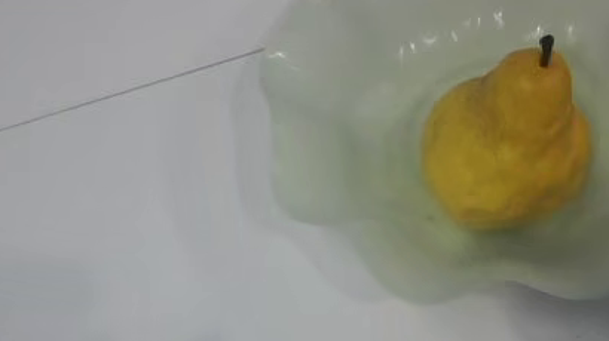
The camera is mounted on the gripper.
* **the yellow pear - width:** 2.7 in
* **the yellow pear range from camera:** 11.8 in
